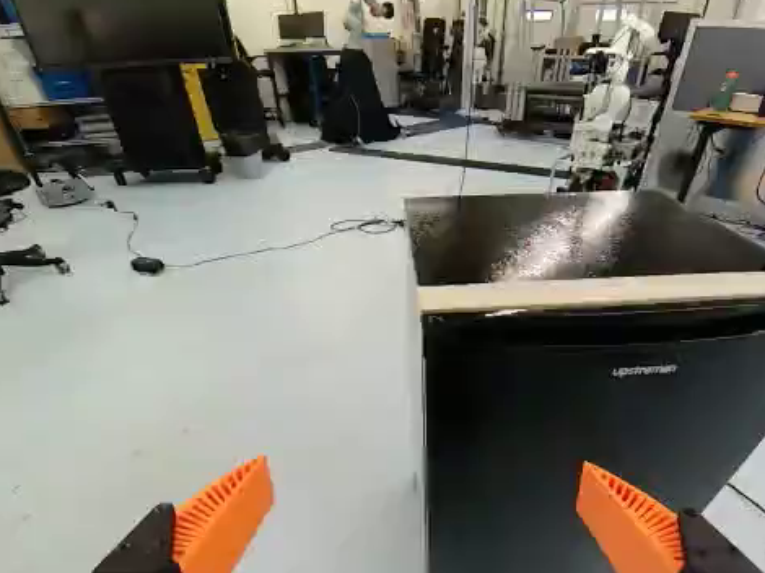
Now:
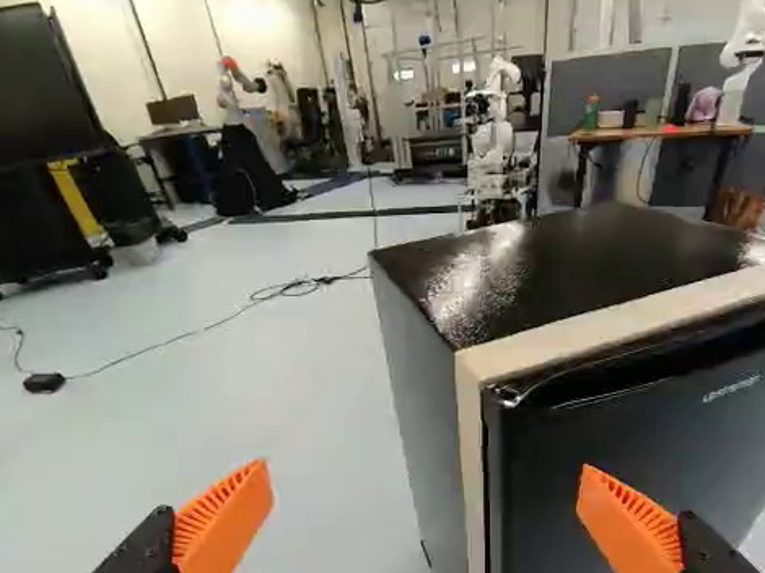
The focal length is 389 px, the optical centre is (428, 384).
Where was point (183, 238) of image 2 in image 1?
[285, 157]
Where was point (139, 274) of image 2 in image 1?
[242, 185]
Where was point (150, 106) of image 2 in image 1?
[281, 19]
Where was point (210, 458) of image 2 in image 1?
[264, 359]
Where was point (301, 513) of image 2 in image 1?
[325, 422]
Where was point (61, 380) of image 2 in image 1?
[160, 266]
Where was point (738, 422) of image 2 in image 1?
[663, 407]
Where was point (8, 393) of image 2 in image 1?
[118, 268]
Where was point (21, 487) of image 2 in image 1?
[116, 346]
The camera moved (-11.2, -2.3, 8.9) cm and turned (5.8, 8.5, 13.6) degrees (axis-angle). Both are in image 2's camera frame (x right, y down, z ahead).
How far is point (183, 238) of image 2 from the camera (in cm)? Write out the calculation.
Match in image 1: (285, 157)
Lens distortion: small
Corrected for the turn = (285, 157) rotated by (-5.8, -8.5, -13.6) degrees = (177, 239)
Shift in x = 177 − 183 = -6 px, too small to triangulate
Depth by eye ≈ 440.6 cm
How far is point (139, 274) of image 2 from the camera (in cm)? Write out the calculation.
Match in image 1: (242, 185)
Lens distortion: small
Corrected for the turn = (242, 185) rotated by (-5.8, -8.5, -13.6) degrees = (134, 274)
Shift in x = 134 − 139 = -5 px, too small to triangulate
Depth by eye ≈ 354.2 cm
